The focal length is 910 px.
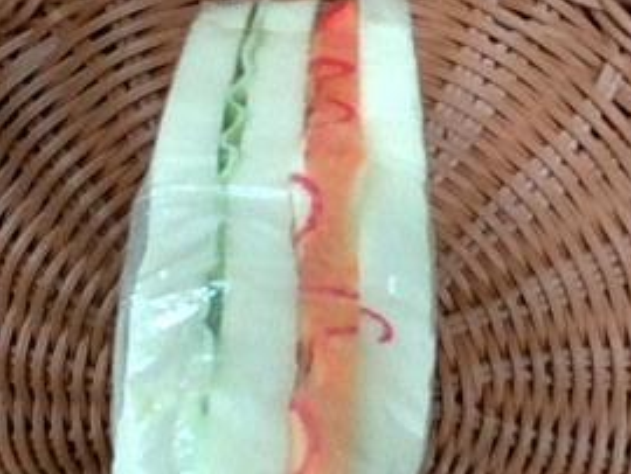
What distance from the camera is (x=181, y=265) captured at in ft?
0.495

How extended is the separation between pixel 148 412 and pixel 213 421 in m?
0.011

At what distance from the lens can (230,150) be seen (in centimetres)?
16.4

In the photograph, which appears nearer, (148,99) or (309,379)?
(309,379)

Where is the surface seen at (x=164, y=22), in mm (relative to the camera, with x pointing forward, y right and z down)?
(212, -35, -50)

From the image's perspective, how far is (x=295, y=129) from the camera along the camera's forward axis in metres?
0.165

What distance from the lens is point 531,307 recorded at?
222mm

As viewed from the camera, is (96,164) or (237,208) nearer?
(237,208)

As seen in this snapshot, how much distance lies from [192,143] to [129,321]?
3.6 centimetres

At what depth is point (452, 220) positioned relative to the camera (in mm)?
219

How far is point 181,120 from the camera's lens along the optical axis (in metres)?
0.171

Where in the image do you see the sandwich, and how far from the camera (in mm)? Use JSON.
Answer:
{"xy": [272, 356], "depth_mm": 142}

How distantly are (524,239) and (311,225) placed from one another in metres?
0.083

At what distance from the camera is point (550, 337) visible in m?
0.223

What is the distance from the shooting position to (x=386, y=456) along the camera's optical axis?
140 mm

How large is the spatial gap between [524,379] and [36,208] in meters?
0.128

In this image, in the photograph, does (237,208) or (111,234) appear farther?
(111,234)

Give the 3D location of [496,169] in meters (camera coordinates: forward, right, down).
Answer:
(0.216, 0.043, -0.016)
